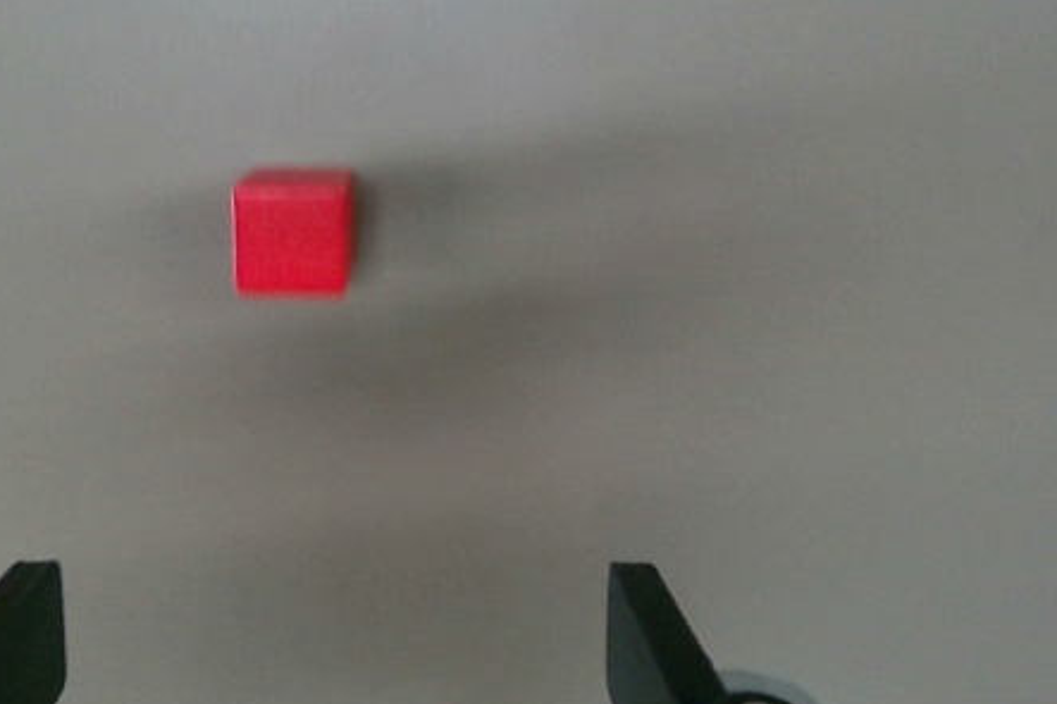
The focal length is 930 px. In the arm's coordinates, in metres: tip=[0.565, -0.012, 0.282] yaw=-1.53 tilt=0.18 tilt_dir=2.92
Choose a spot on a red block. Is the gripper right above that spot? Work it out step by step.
Red block: pixel (289, 211)
Where the gripper would land: (403, 203)
Error right in the image ≈ -0.047 m
Error up in the image ≈ 0.010 m
Image right, in the arm's axes = (cos(yaw), sin(yaw)) = (cos(-1.53), sin(-1.53)) = (0.041, -0.999)
Image up, in the arm's axes = (-sin(yaw), cos(yaw)) = (0.999, 0.041)
Move = error right × image right + error up × image up = -0.047 × (0.041, -0.999) + 0.010 × (0.999, 0.041) = (0.008, 0.047) m
Target = tip + move = (0.565, -0.012) + (0.008, 0.047) = (0.573, 0.035) m
Distance to move = √(0.008² + 0.047²) = 0.048 m
Lined up (within 0.02 m)? 0.048 ≥ 0.02, so no
